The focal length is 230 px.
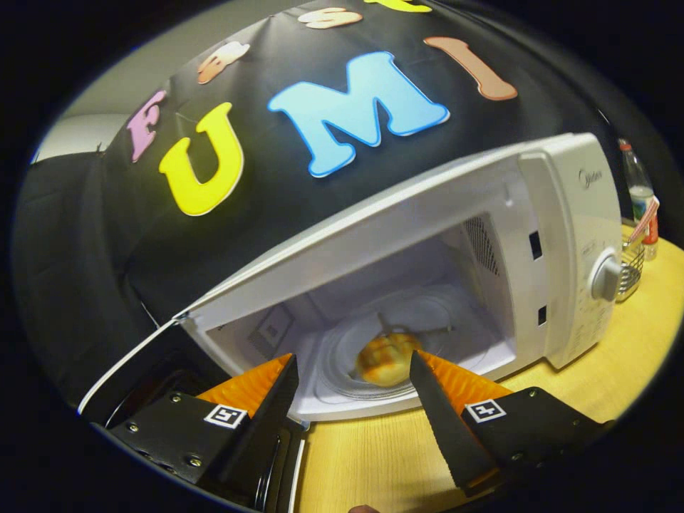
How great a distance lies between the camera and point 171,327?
0.157 m

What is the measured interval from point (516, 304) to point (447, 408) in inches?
4.71

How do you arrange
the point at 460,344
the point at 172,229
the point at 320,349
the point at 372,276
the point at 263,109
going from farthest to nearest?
the point at 172,229 > the point at 263,109 > the point at 372,276 > the point at 320,349 > the point at 460,344

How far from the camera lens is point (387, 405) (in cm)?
19.0

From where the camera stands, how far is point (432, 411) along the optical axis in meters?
0.084

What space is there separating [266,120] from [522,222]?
0.568m

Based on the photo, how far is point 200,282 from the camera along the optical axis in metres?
0.589

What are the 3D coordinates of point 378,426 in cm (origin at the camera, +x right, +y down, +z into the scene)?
(3.9, 22.3, 19.6)

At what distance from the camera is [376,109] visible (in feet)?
1.299

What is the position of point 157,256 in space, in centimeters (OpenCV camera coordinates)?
(-59.9, -0.7, 58.3)

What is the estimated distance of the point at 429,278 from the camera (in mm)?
361

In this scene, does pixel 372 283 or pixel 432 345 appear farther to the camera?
pixel 372 283

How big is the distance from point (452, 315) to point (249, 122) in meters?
0.632

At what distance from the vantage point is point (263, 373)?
112 millimetres

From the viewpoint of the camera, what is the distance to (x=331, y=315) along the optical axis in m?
0.392

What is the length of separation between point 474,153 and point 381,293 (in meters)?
0.381

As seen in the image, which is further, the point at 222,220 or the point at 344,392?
the point at 222,220
